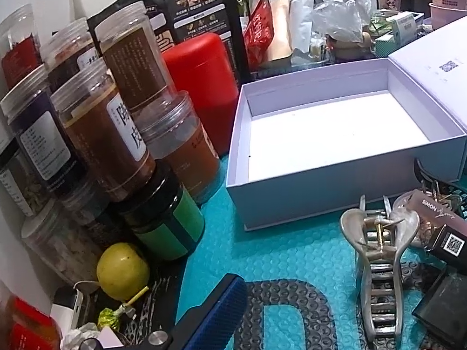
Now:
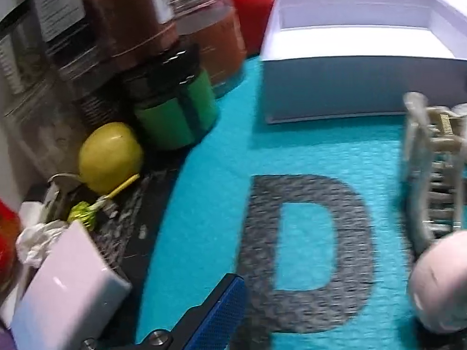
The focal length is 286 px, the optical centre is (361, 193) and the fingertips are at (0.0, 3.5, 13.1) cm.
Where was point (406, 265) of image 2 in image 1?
out of view
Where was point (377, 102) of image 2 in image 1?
[336, 199]
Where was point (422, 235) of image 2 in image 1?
[369, 329]
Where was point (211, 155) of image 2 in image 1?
[203, 264]
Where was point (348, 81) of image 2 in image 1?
[304, 190]
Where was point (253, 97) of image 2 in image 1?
[230, 204]
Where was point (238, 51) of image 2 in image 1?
[211, 158]
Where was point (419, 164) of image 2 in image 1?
[363, 269]
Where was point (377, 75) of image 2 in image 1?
[331, 180]
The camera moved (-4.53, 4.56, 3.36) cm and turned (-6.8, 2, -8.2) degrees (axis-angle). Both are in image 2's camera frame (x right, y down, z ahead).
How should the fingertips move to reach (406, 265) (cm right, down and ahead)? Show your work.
In image 1: out of view, so can't triangulate
Depth by eye ≈ 15.5 cm
Right of the camera = (x − centre x) × depth ÷ focal length = (406 − 361) × 15.5 ÷ 286 = 2.4 cm
Down from the camera = (y − centre y) × depth ÷ focal length = (265 − 193) × 15.5 ÷ 286 = 3.9 cm
From the fingertips = (right, down, depth) − fingertips = (2.4, 3.9, 15.5) − (0.0, 3.5, 13.1) = (2.4, 0.4, 2.4) cm
Between the fingers? no
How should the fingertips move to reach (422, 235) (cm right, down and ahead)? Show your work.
In image 1: (369, 329)
Lens distortion: large, but it has little effect on this depth
Without the rotation = (369, 329) rotated by (6.8, -2, 8.2) degrees = (343, 289)
Disparity in x = 343 − 422 = -79 px
Pixels from centre = 343 − 361 = -18 px
Depth = (focal length × move right − pixels from centre × move ahead) ÷ disparity = (286 × (-4.53) − (-18) × 3.36) ÷ (-79) = (-1295.58 − (-60.48)) ÷ (-79) = -1235.1 ÷ (-79) = 15.6 cm
Right of the camera = (x − centre x) × depth ÷ focal length = (422 − 361) × 15.6 ÷ 286 = 3.3 cm
Down from the camera = (y − centre y) × depth ÷ focal length = (235 − 193) × 15.6 ÷ 286 = 2.3 cm
From the fingertips = (right, down, depth) − fingertips = (3.3, 2.3, 15.6) − (0.0, 3.5, 13.1) = (3.3, -1.2, 2.5) cm
Between the fingers? no
